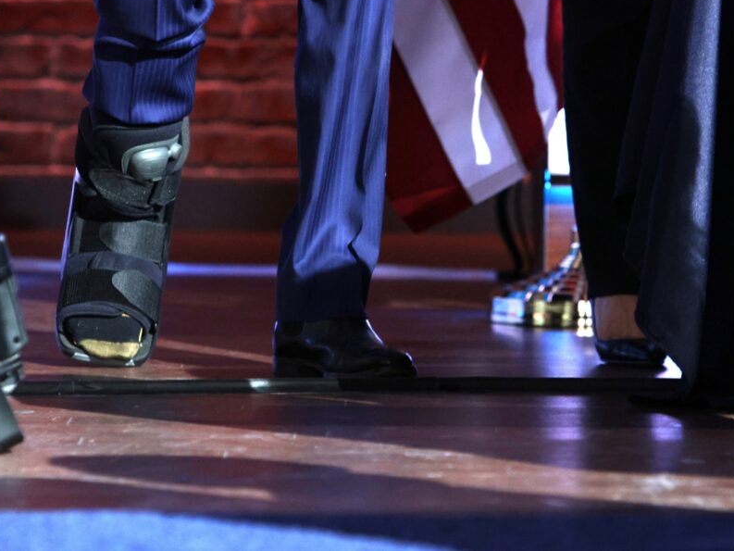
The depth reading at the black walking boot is 4.38 m.
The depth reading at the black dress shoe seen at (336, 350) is 4.27 m.
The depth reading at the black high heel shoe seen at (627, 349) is 4.58 m.
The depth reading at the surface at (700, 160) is 3.87 m.
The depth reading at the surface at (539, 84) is 6.03 m.
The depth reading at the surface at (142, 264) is 4.35 m.
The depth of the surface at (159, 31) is 4.27 m.
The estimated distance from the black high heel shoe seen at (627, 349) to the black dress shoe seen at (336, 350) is 0.65 m.
